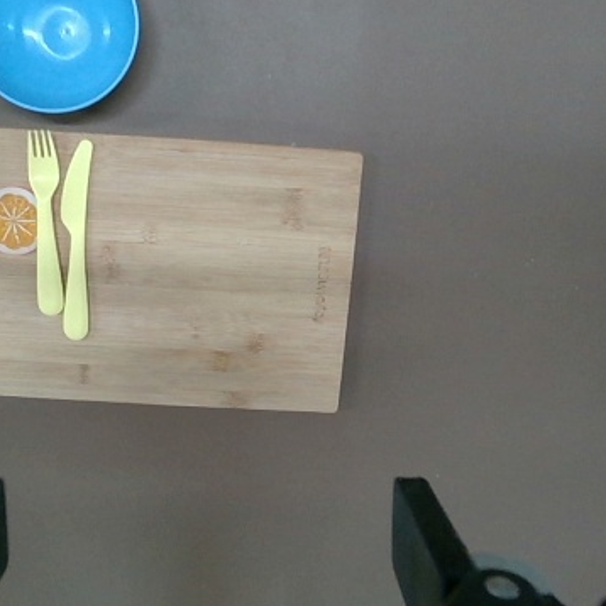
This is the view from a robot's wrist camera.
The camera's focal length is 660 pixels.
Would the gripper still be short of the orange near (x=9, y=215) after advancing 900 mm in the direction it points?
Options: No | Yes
No
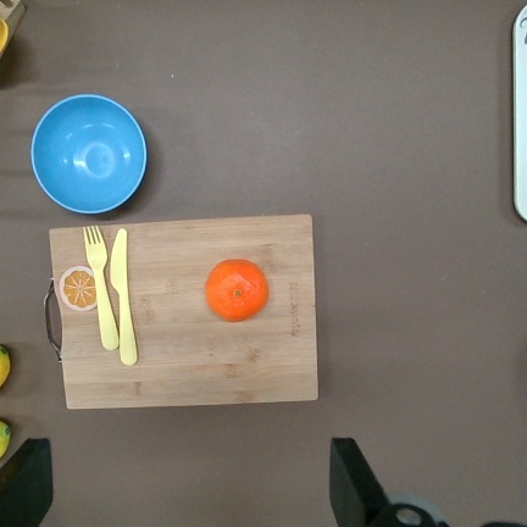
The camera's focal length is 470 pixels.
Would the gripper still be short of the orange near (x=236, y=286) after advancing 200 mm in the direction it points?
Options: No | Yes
Yes
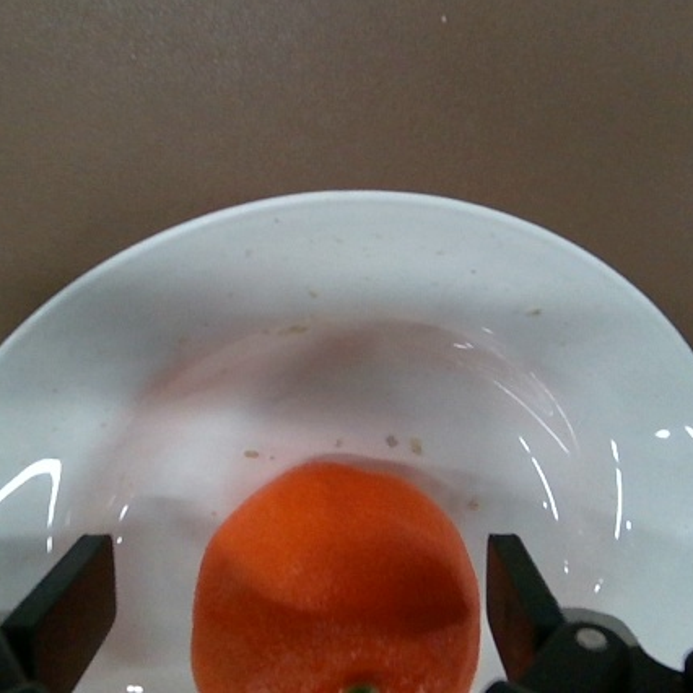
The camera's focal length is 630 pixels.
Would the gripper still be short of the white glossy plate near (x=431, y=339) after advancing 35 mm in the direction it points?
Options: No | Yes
No
